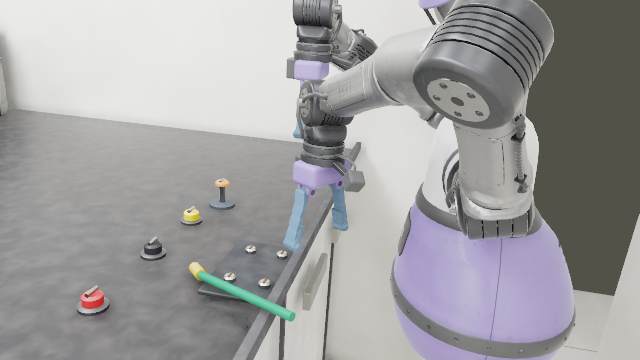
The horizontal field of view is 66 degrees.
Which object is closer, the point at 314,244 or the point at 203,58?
the point at 314,244

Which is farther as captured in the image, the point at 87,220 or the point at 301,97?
the point at 87,220

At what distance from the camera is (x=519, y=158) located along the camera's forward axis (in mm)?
517

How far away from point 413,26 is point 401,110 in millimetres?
299

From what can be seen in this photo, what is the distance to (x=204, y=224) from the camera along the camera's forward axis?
3.931 feet

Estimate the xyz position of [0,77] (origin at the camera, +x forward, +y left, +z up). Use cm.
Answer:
(202.5, 131.1, 42.1)

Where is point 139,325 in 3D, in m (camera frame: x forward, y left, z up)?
(0.819, 0.300, -0.242)

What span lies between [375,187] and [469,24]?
1563mm

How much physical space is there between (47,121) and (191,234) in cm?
124.8

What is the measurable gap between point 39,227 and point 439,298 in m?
0.896

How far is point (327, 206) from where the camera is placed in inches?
50.39

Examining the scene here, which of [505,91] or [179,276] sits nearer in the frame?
[505,91]

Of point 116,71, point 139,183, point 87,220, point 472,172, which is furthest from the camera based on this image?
point 116,71

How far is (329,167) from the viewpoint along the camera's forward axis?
72.4 cm

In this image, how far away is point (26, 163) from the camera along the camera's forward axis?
5.008ft

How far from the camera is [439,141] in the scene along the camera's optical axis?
91.3 centimetres

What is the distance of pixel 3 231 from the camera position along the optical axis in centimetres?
109.9

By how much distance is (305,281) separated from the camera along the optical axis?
5.100 feet

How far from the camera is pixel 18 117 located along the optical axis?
2.046 metres

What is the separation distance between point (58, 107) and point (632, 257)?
248.1 centimetres

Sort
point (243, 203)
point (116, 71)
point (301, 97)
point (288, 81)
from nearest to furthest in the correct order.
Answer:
1. point (301, 97)
2. point (243, 203)
3. point (288, 81)
4. point (116, 71)

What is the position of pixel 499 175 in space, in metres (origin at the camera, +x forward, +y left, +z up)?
(0.550, -0.200, 0.005)

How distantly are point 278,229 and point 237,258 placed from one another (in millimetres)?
187
